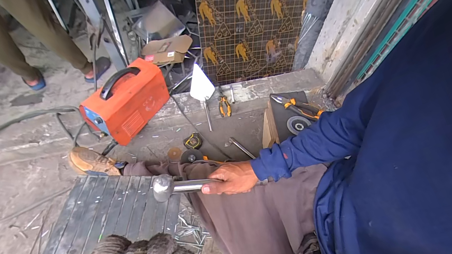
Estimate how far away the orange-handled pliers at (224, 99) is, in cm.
98.3
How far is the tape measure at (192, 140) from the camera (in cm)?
94.6
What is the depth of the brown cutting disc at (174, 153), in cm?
94.4
